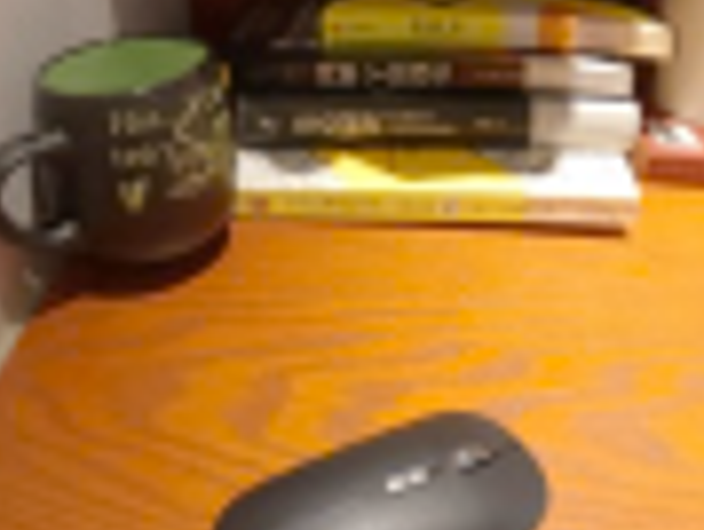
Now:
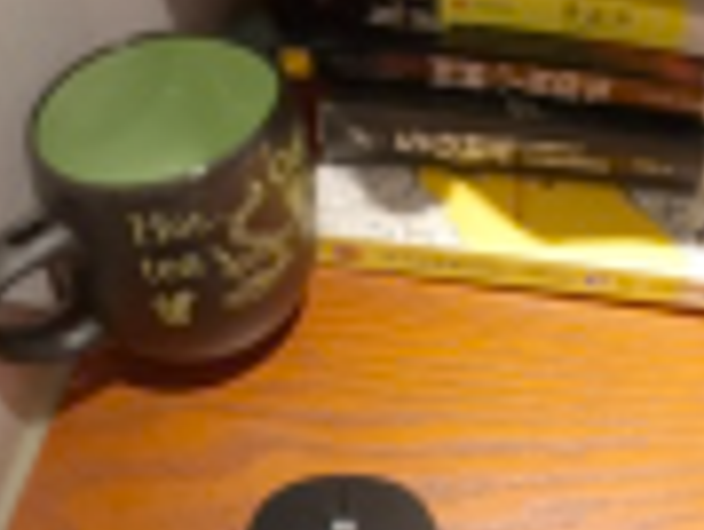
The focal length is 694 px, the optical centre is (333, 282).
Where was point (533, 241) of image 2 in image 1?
[401, 181]
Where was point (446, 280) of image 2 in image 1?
[339, 223]
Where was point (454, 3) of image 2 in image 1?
[332, 28]
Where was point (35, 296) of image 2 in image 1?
[24, 220]
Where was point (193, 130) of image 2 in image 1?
[150, 71]
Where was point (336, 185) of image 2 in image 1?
[251, 161]
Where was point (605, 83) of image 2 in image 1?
[446, 67]
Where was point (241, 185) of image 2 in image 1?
[183, 100]
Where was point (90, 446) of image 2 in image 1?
[60, 335]
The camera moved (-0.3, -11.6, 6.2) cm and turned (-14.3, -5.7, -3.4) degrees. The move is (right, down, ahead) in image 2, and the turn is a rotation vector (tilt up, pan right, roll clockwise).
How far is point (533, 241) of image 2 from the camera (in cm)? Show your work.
In image 1: (401, 181)
Lens distortion: small
With the camera's turn undone = (401, 181) rotated by (14.3, 5.7, 3.4) degrees = (491, -3)
Parallax in y = -3 − 241 = -244 px
Pixels from centre = -3 − 282 = -285 px
Depth = (focal length × move down − pixels from centre × move ahead) / parallax = (694 × (-11.6) − (-285) × 6.2) / (-244) = (-8050.4 − (-1767)) / (-244) = -6283.4 / (-244) = 25.8 cm
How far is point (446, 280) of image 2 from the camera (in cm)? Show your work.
In image 1: (339, 223)
Lens distortion: small
With the camera's turn undone = (339, 223) rotated by (14.3, 5.7, 3.4) degrees = (420, 43)
Parallax in y = 43 − 280 = -237 px
Pixels from centre = 43 − 282 = -239 px
Depth = (focal length × move down − pixels from centre × move ahead) / parallax = (694 × (-11.6) − (-239) × 6.2) / (-237) = (-8050.4 − (-1481.8)) / (-237) = -6568.6 / (-237) = 27.7 cm
